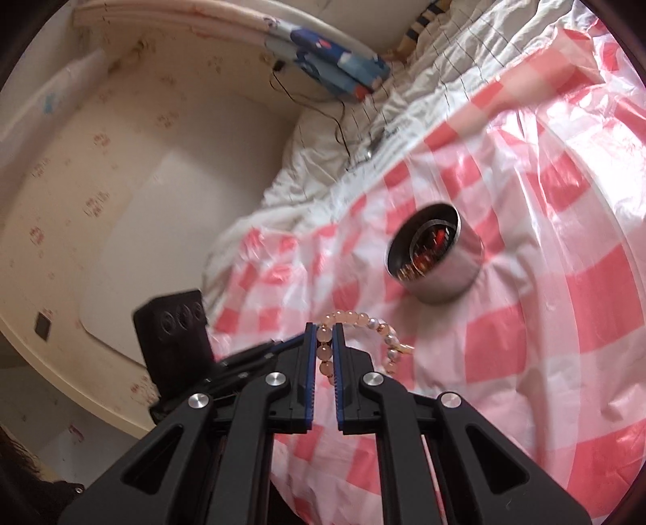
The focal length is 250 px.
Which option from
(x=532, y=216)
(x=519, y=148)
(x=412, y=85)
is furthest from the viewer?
(x=412, y=85)

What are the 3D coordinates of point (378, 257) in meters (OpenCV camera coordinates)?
(0.076, -0.021, 0.344)

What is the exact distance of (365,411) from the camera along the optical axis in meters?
0.07

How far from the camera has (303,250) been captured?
58.0 cm

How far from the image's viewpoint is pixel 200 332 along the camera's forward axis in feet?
0.70

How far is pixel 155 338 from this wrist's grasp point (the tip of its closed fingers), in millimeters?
130

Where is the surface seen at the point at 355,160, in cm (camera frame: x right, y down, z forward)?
(9.6, -33.7, 69.8)

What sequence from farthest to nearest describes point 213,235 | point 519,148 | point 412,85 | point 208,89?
point 208,89
point 213,235
point 412,85
point 519,148

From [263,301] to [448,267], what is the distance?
0.40 metres

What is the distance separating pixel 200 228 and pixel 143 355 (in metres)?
0.83

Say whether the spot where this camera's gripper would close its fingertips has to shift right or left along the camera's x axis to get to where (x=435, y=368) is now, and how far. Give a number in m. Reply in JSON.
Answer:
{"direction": "right", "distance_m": 0.098}

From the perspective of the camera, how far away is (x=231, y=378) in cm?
15.3

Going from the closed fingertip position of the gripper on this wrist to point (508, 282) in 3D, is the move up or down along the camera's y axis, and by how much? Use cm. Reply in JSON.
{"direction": "up", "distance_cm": 2.9}

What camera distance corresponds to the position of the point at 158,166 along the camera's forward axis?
803 millimetres

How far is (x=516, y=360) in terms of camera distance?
0.420ft

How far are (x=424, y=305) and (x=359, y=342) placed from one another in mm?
103

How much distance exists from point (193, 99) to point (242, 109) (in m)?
0.28

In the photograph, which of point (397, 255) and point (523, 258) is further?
point (397, 255)

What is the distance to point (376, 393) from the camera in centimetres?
7.0

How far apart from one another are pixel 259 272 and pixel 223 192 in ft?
1.86

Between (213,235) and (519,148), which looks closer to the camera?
(519,148)

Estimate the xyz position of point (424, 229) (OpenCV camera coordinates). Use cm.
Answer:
(11.4, -4.9, 26.6)

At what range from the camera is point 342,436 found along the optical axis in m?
0.23

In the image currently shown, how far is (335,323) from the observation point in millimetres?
129

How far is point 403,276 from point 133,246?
0.93 metres

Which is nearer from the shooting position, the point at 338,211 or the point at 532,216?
the point at 532,216

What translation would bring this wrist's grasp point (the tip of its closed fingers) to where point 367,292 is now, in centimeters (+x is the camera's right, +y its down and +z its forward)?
(5.8, -0.8, 20.4)
